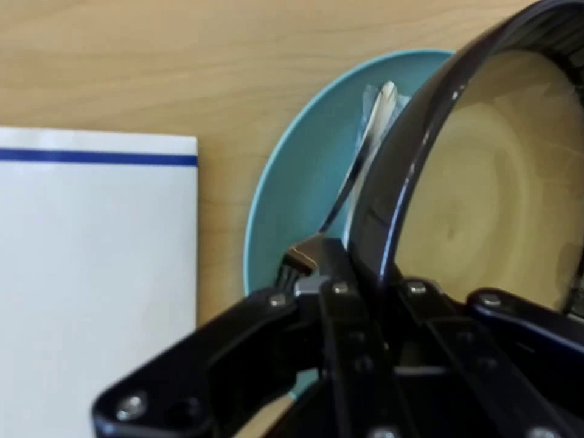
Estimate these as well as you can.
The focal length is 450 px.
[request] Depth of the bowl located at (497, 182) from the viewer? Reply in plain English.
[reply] About 0.224m from the camera.
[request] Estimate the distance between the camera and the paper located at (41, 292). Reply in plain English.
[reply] That's 0.222m.
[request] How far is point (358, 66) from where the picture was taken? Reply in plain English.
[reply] Point (358, 66) sits about 0.264m away.
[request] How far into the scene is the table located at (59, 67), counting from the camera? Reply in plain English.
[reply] The depth is 0.214m.
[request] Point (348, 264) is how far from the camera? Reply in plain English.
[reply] 0.150m from the camera.
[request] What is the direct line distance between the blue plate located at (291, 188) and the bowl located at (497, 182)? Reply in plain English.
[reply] Approximately 0.108m.
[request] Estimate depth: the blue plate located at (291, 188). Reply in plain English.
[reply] 0.263m.
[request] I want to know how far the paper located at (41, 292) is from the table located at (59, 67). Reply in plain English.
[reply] Close to 0.113m.
